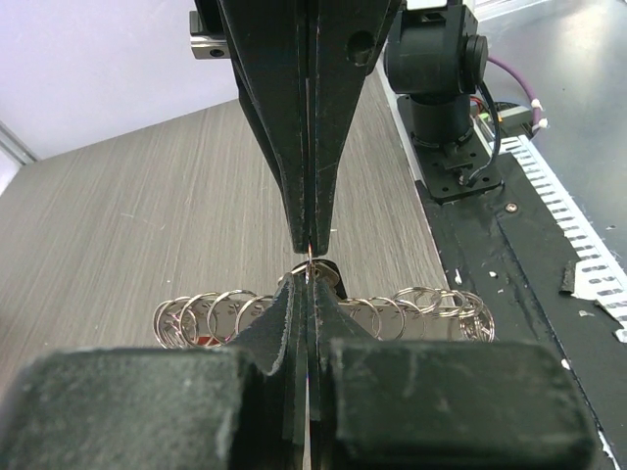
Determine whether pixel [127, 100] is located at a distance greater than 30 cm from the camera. Yep.
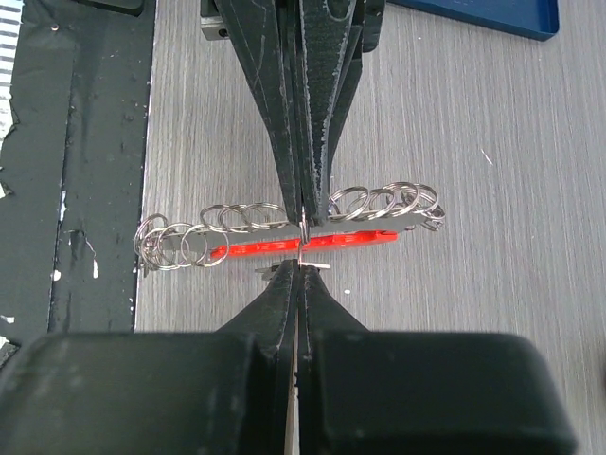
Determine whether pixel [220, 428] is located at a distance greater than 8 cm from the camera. Nope.
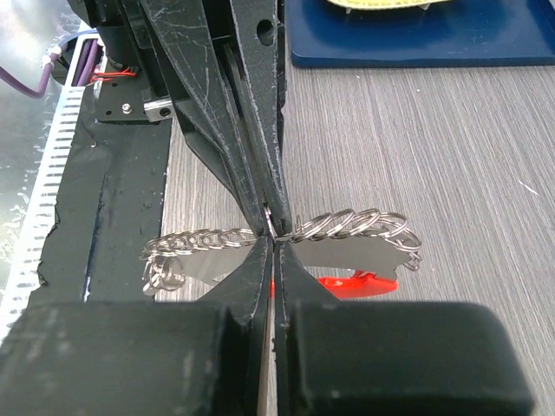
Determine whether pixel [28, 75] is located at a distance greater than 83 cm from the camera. Nope.
